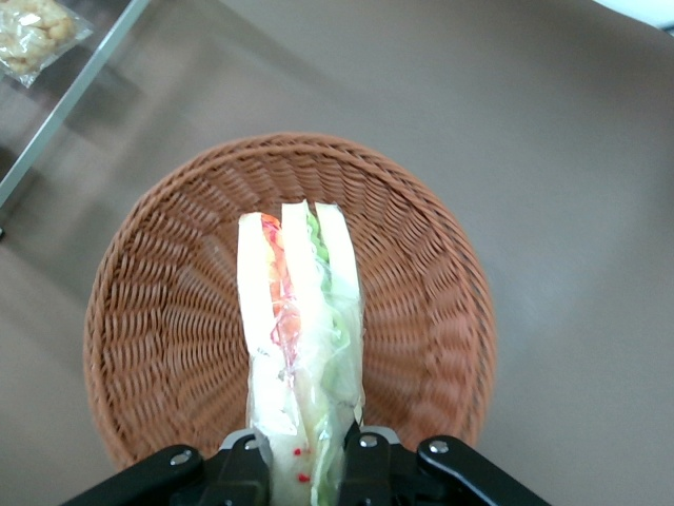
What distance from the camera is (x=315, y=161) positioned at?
0.995ft

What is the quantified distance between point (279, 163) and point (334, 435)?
229 mm

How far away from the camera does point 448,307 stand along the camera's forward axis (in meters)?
0.294

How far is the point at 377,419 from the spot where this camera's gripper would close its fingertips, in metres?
0.166

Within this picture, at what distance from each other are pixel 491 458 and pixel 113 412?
283mm

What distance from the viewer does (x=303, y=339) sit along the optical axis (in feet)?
0.440

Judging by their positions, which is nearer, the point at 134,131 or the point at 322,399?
the point at 322,399

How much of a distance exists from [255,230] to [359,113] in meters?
0.224

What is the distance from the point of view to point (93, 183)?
1.228 feet

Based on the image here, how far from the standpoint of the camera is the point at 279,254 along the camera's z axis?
15.6cm

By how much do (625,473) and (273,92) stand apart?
413 millimetres

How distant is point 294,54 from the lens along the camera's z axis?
0.368 meters

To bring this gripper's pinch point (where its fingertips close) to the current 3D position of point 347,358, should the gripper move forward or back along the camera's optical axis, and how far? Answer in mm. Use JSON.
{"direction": "back", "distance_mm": 26}

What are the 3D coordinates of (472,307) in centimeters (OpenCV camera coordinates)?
(8.7, 3.2, 26.8)

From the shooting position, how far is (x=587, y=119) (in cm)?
33.0

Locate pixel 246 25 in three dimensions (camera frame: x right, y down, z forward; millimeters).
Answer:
(-87, -217, 377)

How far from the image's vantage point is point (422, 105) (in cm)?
34.8

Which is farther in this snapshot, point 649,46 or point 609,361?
point 649,46

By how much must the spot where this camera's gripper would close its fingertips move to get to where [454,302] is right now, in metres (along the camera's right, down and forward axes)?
(0.092, -0.022, 0.123)

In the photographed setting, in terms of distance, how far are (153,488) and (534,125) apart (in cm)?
35.4

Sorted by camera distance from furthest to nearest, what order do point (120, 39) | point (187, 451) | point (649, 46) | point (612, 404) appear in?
point (120, 39)
point (649, 46)
point (612, 404)
point (187, 451)

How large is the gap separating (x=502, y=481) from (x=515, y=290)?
0.248m

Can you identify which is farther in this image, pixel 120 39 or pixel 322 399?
pixel 120 39

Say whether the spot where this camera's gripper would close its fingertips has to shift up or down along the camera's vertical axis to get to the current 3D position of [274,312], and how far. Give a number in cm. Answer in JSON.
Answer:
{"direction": "up", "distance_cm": 3.4}

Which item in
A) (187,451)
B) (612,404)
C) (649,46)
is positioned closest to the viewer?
(187,451)

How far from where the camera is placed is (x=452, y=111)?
1.129 feet

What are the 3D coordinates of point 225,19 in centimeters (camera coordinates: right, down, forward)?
(-10.7, -22.5, 38.1)
